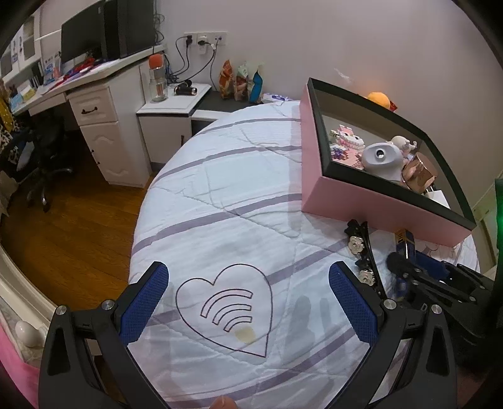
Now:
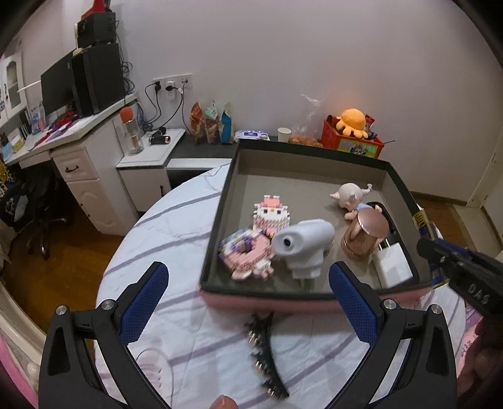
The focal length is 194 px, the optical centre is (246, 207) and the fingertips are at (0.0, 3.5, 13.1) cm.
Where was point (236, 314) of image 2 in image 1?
[333, 221]
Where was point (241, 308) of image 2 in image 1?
[345, 211]
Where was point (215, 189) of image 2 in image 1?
[285, 116]
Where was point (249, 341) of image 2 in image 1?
[351, 249]
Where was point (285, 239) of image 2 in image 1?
[378, 151]
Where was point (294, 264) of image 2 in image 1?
[382, 176]
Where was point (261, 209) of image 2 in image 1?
[342, 132]
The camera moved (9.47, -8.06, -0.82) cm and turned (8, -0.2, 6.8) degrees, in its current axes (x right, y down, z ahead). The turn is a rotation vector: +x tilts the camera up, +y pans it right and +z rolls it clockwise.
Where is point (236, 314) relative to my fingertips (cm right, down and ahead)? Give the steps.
Same point in image 1: (333, 221)
Lens distortion: too large to triangulate
Depth ≈ 17.3 cm
Right of the camera ≈ -1.0 cm
Down from the camera ≈ 10.7 cm
Offset = (right, down, depth) − fingertips = (-1.0, 10.7, 17.3) − (0.0, 3.5, 13.1) = (-1.0, 7.2, 4.2) cm
Would the fingertips close on that exact spot? no
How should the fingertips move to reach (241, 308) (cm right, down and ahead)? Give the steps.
Same point in image 1: (345, 211)
Lens distortion: too large to triangulate
Depth ≈ 16.6 cm
Right of the camera ≈ -0.5 cm
Down from the camera ≈ 9.6 cm
Offset = (right, down, depth) − fingertips = (-0.5, 9.6, 16.6) − (0.0, 3.5, 13.1) = (-0.5, 6.1, 3.5) cm
Would the fingertips close on that exact spot? no
